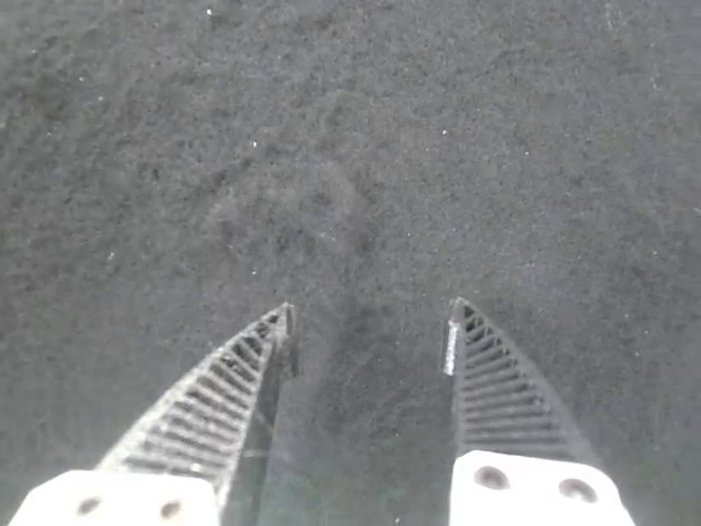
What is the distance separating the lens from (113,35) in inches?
6.13

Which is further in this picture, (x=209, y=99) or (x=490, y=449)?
(x=209, y=99)

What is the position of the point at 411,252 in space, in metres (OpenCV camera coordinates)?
(0.020, -0.001, 0.149)

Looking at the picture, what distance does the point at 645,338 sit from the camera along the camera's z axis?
148 mm

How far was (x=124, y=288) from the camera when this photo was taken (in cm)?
14.4

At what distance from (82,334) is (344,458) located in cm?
8.2

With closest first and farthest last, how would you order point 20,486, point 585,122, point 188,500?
point 188,500 → point 20,486 → point 585,122

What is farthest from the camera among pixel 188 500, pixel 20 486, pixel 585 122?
pixel 585 122

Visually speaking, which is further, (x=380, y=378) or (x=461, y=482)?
(x=380, y=378)

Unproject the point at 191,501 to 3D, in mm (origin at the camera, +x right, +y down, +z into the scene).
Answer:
(-22, 36, 73)

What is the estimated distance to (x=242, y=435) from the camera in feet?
0.29

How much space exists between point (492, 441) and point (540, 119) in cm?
10.9

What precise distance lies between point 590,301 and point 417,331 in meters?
0.05

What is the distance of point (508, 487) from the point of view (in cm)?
7.5

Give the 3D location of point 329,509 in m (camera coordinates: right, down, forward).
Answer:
(-0.004, 0.069, 0.137)

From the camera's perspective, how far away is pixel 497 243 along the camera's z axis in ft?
0.49

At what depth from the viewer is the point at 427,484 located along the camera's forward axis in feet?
0.46

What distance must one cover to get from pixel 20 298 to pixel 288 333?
8.3 centimetres

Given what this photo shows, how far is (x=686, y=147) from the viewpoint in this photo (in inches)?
6.23

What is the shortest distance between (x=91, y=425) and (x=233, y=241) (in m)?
0.06

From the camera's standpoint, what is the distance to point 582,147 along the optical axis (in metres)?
0.16

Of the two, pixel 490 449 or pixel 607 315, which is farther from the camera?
pixel 607 315
